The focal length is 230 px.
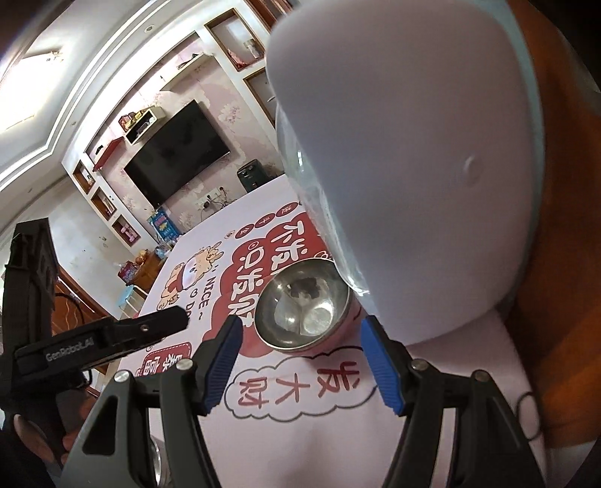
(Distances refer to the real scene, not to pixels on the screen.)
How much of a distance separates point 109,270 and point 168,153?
8.105 feet

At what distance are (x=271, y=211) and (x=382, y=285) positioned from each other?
0.541 m

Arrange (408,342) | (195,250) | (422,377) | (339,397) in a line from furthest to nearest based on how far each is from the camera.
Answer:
1. (195,250)
2. (339,397)
3. (408,342)
4. (422,377)

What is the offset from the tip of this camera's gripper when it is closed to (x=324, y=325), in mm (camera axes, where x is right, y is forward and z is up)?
(24, 121, -38)

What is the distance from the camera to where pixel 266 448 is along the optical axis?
19.5cm

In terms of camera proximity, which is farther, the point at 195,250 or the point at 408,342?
the point at 195,250

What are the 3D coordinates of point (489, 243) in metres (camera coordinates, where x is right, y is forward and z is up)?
(0.116, 0.107, 0.009)

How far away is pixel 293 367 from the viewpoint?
0.264 meters

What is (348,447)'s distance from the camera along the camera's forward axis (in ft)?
0.540

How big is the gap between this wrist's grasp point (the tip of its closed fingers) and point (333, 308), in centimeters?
12.2

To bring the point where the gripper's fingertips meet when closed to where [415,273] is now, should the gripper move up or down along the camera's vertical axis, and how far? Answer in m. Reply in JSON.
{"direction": "up", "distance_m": 0.028}

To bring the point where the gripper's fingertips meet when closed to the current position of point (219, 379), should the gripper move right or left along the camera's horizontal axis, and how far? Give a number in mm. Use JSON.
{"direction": "left", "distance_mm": 34}

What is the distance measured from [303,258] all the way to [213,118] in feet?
6.279

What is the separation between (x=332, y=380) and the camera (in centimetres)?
22.9

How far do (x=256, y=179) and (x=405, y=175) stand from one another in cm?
187.0

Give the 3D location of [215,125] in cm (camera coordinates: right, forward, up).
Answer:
(-77.3, 168.7, 118.6)

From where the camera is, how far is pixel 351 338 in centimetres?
25.7

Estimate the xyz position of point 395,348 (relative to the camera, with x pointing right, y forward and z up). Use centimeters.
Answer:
(4.0, 8.7, -3.8)

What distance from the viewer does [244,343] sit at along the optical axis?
1.089 ft

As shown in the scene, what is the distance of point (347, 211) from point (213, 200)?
231.8cm

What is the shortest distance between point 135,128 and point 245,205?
5.936ft

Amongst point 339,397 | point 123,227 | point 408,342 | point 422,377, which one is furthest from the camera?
point 123,227

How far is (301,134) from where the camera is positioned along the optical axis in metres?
0.075

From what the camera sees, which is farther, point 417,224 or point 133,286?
point 133,286

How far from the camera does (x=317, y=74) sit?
0.195 feet

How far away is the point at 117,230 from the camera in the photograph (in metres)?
2.164

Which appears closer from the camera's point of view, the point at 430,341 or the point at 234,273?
the point at 430,341
